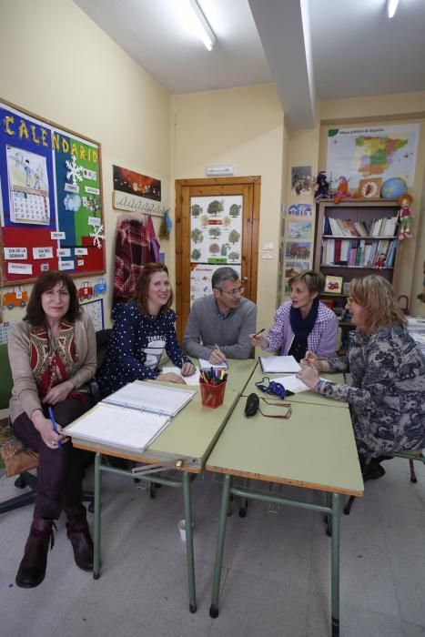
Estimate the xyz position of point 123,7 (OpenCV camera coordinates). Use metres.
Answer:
(-0.64, -2.25, 2.62)

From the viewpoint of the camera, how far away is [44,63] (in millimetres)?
2365

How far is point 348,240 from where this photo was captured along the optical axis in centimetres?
435

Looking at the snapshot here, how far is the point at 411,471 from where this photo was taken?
2213mm

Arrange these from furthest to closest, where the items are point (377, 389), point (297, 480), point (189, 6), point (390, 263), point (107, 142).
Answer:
1. point (390, 263)
2. point (107, 142)
3. point (189, 6)
4. point (377, 389)
5. point (297, 480)

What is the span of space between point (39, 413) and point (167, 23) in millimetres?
2992

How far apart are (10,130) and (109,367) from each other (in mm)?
1534

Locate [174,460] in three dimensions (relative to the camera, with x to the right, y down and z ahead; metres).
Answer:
(-0.13, 0.47, 1.21)

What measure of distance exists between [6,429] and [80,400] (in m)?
0.41

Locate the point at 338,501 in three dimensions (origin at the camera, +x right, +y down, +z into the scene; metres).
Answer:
(0.40, 0.58, 1.15)

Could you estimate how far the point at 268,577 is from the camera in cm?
155

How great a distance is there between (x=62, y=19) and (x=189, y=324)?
7.41 ft

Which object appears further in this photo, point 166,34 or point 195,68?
point 195,68

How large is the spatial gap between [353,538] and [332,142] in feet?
13.7

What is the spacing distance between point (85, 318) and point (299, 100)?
2.93 m

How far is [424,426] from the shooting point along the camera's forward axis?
5.70ft

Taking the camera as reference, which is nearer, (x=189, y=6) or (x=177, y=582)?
(x=177, y=582)

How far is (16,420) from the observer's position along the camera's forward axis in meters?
1.73

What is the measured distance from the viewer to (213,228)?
4.30 m

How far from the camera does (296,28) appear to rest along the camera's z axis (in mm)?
2264

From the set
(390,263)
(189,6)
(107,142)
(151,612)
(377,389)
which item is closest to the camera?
(151,612)

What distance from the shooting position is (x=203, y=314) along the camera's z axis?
8.29ft

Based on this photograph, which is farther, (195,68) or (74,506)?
(195,68)
